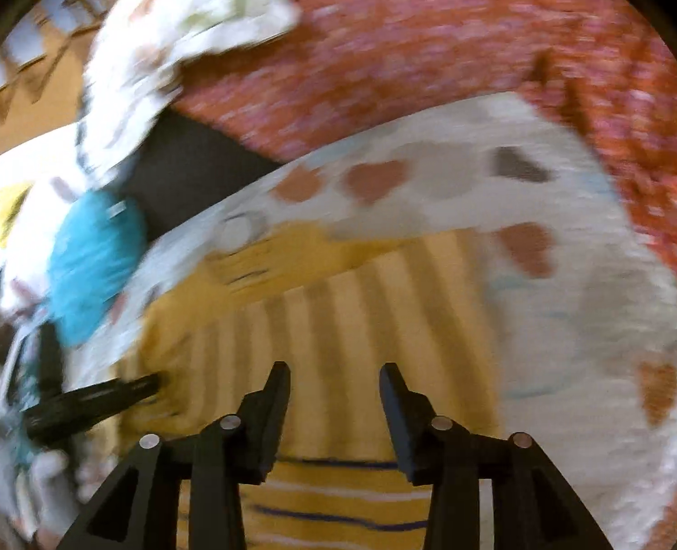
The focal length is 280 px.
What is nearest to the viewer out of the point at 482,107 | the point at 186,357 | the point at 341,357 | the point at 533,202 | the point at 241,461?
the point at 241,461

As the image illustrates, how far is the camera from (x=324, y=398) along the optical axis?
180mm

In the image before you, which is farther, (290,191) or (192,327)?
(290,191)

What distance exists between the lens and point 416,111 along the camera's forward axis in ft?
1.253

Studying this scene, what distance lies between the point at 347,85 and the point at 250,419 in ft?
1.419

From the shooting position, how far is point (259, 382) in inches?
7.88

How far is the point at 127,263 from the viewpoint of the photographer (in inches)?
18.57

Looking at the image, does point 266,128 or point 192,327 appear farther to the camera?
point 266,128

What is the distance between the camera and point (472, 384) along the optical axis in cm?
14.6

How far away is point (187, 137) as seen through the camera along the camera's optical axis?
0.406 meters

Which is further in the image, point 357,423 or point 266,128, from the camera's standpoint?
point 266,128

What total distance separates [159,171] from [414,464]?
61.0cm

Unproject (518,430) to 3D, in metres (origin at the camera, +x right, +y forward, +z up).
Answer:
(0.116, 0.129, -0.096)

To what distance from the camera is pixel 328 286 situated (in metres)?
0.227

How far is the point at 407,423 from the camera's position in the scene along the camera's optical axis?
7.6 cm

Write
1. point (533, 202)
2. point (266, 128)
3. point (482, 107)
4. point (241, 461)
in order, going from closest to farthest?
point (241, 461), point (533, 202), point (482, 107), point (266, 128)

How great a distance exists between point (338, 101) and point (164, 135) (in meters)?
0.319

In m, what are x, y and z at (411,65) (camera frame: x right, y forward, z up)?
(0.108, 0.317, 0.312)

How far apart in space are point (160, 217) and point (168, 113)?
252 mm

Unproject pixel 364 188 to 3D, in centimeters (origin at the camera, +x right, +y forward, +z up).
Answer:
(3.0, 31.5, 10.1)

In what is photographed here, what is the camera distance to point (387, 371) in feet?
0.349

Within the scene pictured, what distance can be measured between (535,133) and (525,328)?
27.7cm

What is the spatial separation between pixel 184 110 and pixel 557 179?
1.764 feet
